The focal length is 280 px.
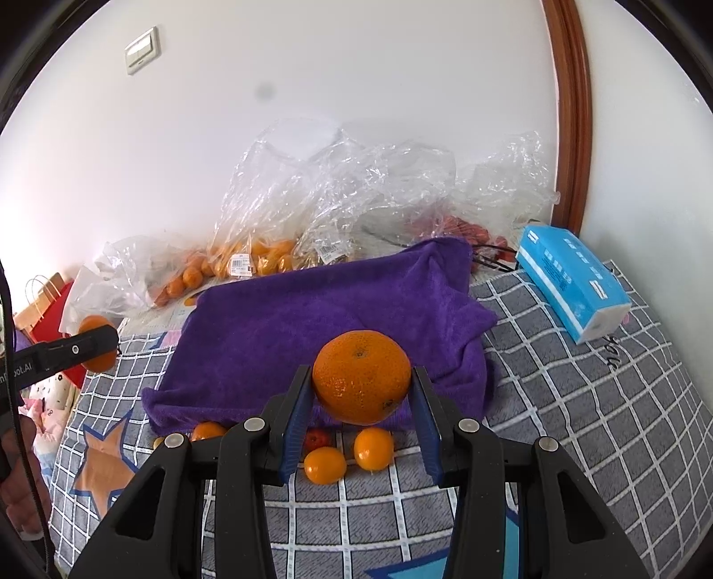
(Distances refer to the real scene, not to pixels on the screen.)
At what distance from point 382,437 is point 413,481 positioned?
0.149 feet

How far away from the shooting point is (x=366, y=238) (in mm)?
376

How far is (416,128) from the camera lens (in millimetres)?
388

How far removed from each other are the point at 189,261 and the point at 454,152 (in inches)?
20.62

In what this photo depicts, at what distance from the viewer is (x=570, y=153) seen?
14.10 inches

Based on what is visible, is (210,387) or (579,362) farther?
(210,387)

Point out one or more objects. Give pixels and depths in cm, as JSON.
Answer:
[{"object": "blue tissue pack", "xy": [575, 285], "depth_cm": 22.2}, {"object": "grey checked cloth", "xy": [579, 401], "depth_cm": 18.0}]

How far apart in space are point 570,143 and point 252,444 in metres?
0.622

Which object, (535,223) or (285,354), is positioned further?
(535,223)

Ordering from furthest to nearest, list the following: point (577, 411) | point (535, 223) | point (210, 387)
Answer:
point (535, 223) → point (210, 387) → point (577, 411)

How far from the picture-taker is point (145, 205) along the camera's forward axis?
430 millimetres

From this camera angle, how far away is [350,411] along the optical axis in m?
0.098

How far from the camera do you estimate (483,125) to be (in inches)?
14.82

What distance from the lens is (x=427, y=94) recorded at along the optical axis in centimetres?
34.8

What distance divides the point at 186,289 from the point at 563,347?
1.911 ft

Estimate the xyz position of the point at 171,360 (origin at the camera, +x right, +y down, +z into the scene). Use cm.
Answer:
(-22.3, 6.7, 26.3)

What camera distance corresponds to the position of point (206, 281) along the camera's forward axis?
45.9cm

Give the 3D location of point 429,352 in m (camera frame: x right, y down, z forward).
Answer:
(0.068, 0.048, 0.266)
